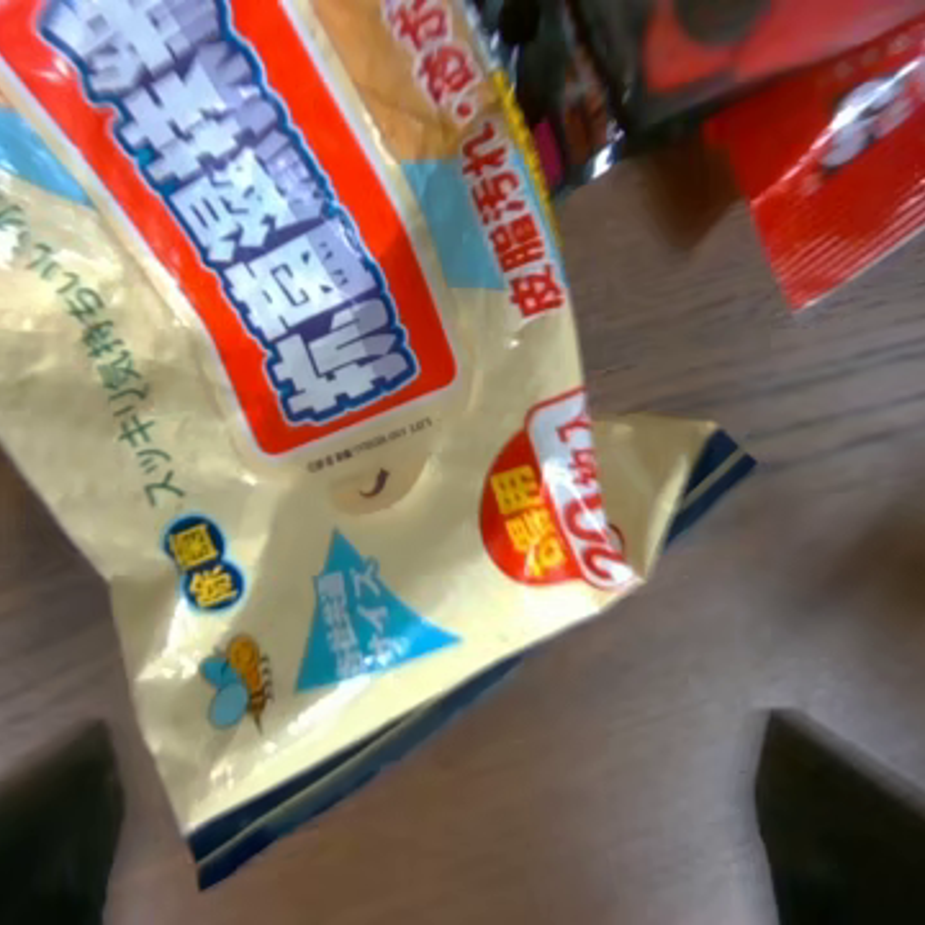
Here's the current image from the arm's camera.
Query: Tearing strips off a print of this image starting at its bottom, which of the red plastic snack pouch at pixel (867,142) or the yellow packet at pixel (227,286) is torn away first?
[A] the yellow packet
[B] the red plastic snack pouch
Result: [A] the yellow packet
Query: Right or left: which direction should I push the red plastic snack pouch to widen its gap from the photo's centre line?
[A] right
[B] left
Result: [A] right
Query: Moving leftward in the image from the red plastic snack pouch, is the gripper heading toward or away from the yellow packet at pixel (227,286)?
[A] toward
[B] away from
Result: [A] toward
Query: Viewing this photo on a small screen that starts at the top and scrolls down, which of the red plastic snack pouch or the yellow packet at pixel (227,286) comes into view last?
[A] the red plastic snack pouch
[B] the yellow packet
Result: [B] the yellow packet
